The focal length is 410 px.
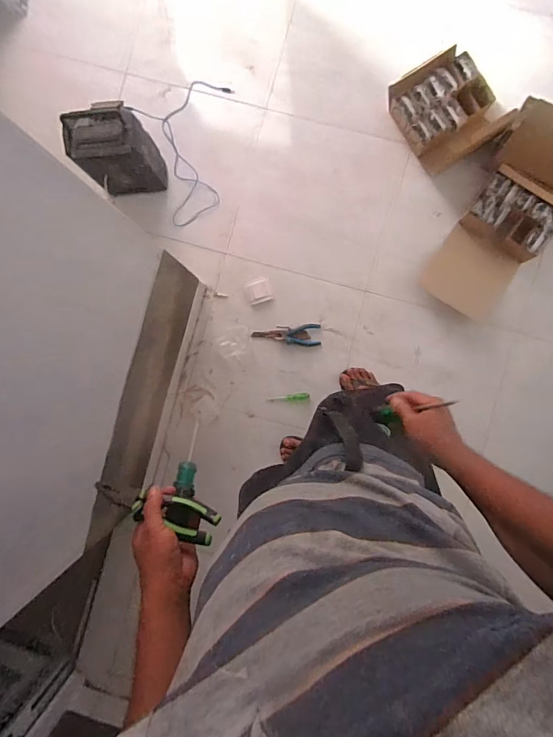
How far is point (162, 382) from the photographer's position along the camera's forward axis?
1.209 m

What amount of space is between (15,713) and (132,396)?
1.070 metres

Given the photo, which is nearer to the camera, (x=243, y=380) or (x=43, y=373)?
(x=43, y=373)

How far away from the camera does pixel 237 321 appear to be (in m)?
1.368

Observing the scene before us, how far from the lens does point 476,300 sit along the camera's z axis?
1.348 m

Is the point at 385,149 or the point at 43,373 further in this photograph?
the point at 385,149

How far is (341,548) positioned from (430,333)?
114.6 centimetres

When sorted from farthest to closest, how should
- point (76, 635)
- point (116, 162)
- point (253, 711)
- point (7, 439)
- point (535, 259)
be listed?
point (76, 635) > point (535, 259) > point (116, 162) > point (7, 439) > point (253, 711)

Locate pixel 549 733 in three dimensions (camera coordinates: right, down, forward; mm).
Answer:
(108, 144, 160)

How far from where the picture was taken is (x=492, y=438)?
1.289 m

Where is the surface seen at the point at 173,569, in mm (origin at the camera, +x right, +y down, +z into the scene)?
(-121, 238, 480)

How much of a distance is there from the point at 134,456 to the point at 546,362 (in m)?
1.298

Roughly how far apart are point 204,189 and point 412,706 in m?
1.444

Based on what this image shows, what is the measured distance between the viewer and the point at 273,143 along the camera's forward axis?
1.366 meters

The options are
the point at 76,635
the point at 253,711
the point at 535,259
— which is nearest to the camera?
the point at 253,711

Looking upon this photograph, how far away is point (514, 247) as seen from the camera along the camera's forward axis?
50.12 inches

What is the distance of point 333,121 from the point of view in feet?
4.399

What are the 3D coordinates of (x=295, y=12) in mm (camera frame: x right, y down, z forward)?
(64, -1208, 1376)

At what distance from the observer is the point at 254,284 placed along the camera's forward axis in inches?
53.30

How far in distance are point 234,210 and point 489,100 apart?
2.769 ft

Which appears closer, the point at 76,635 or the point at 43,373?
the point at 43,373

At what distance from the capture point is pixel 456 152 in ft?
4.133

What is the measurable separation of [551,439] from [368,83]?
1300 mm
